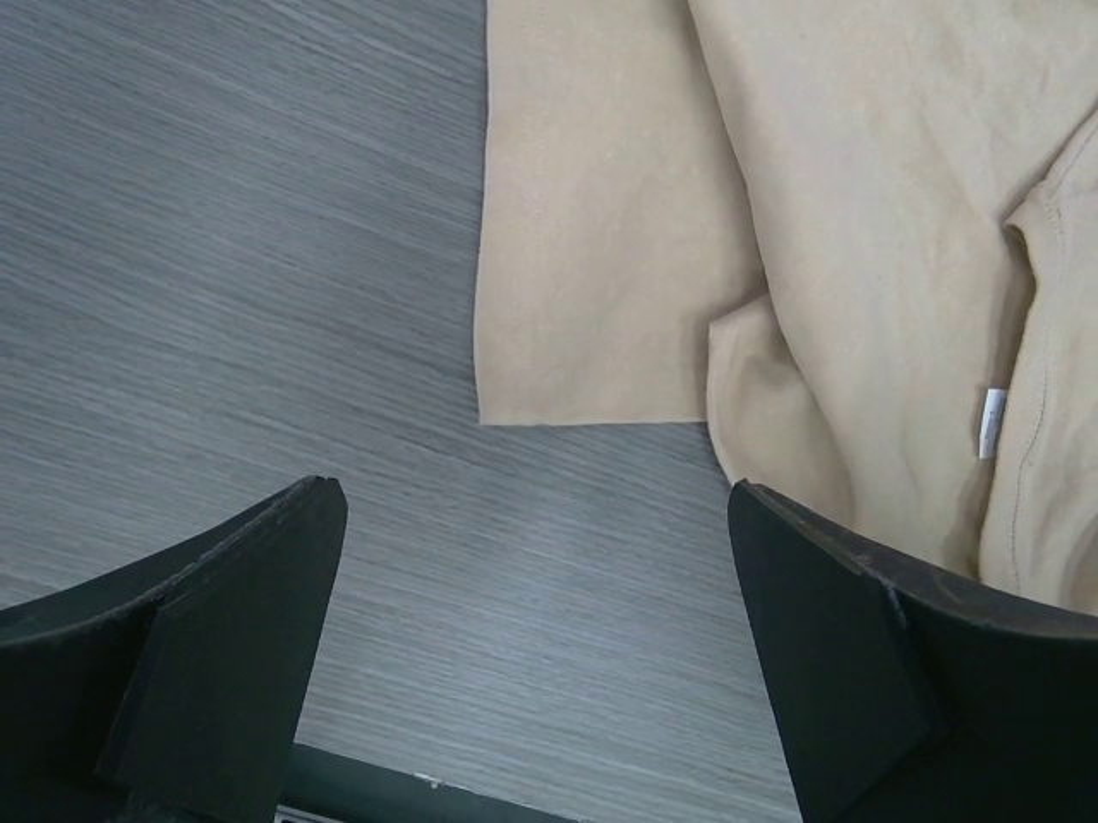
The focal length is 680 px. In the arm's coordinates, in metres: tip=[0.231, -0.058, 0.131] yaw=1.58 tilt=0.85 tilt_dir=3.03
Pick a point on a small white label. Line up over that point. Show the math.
Small white label: at (997, 395)
Where the gripper would land: (499, 451)
Offset right in the picture ≈ 0.213 m
Offset up in the picture ≈ 0.021 m
Picture right, in the arm's axes = (cos(yaw), sin(yaw)) = (cos(1.58), sin(1.58)) = (-0.009, 1.000)
Picture up, in the arm's axes = (-sin(yaw), cos(yaw)) = (-1.000, -0.009)
Move = offset right × picture right + offset up × picture up = 0.213 × (-0.009, 1.000) + 0.021 × (-1.000, -0.009) = (-0.023, 0.213) m
New position = tip + move = (0.231, -0.058) + (-0.023, 0.213) = (0.208, 0.155) m
Distance to move = √((-0.023)² + 0.213²) = 0.214 m
Lined up already (within 0.02 m)? 0.214 ≥ 0.02, so no
